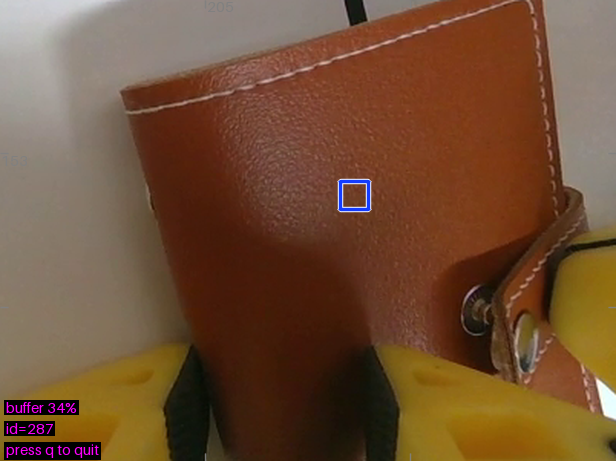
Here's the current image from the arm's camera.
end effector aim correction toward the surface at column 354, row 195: Right by 1.0 centimetres, up by 2.9 centimetres.
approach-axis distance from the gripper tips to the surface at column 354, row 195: 0.5 centimetres.
